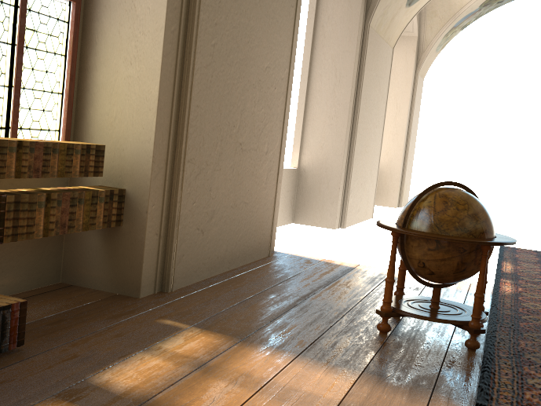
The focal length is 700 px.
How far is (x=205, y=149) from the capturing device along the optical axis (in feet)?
24.4

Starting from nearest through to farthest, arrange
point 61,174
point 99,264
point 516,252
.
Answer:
point 61,174, point 99,264, point 516,252

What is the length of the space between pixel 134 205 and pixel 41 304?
1.26 m

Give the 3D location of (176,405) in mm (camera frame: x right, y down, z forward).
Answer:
(-565, 1215, 4165)

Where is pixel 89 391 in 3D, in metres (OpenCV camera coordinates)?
(-1.10, 1.15, 4.23)

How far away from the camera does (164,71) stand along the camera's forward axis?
6547 millimetres

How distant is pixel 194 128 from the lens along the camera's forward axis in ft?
23.3

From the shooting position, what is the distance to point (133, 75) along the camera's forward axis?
21.6 feet

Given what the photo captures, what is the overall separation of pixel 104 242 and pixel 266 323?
1806 mm

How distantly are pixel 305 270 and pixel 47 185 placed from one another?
3.79 meters

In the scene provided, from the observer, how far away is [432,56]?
22.1 m

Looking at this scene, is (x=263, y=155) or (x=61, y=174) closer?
(x=61, y=174)

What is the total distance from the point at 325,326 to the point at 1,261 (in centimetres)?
295

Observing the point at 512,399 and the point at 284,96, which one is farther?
the point at 284,96

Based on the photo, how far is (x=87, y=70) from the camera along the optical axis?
674 centimetres

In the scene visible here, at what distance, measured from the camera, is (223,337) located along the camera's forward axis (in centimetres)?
569

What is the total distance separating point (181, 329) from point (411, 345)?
201 cm

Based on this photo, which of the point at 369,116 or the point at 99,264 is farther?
the point at 369,116

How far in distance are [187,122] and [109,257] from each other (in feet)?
5.04

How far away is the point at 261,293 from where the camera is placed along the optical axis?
7.49 meters

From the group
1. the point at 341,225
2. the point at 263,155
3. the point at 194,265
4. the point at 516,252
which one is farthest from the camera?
the point at 341,225

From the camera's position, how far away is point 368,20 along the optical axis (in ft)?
46.3

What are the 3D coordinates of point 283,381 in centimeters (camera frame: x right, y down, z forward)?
(9, 123, 481)
